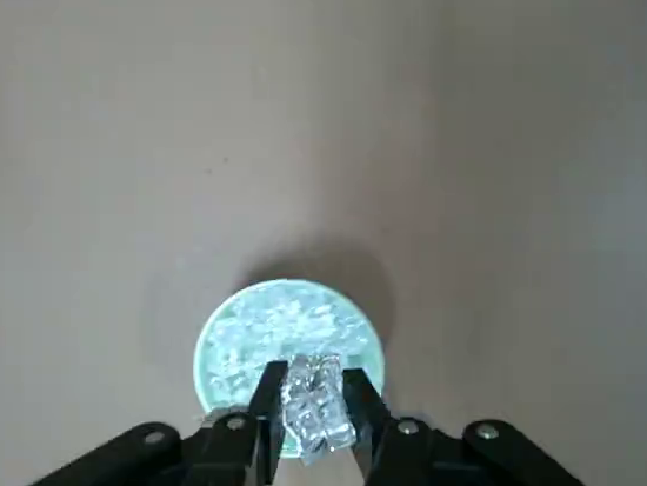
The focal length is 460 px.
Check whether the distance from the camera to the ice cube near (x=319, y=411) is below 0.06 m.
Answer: No.
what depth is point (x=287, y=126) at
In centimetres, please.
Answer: 35.5 cm.
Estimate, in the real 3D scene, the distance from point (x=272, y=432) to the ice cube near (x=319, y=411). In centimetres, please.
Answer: 1.8 cm.
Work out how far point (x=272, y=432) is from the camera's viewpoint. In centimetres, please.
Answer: 12.3 cm.
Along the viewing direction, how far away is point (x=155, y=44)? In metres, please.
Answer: 0.350 m.
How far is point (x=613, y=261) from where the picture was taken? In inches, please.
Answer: 14.2 in.
